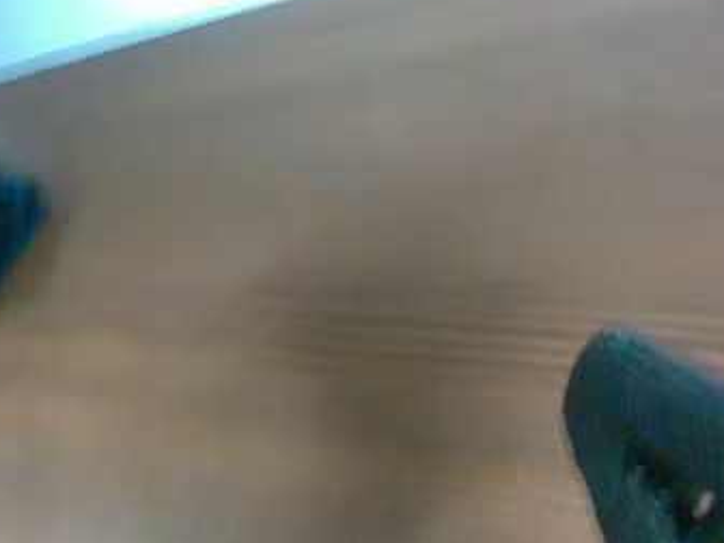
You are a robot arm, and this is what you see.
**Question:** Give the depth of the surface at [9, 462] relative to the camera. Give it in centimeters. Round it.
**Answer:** Its depth is about 49 centimeters.

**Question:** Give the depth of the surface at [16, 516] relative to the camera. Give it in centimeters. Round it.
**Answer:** Its depth is about 45 centimeters.

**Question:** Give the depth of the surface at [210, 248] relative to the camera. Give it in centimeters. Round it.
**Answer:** Its depth is about 56 centimeters.

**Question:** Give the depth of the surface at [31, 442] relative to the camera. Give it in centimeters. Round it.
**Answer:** Its depth is about 50 centimeters.

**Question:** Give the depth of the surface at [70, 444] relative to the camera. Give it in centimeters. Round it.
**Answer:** Its depth is about 48 centimeters.

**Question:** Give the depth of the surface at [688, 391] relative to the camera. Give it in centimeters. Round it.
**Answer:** Its depth is about 9 centimeters.

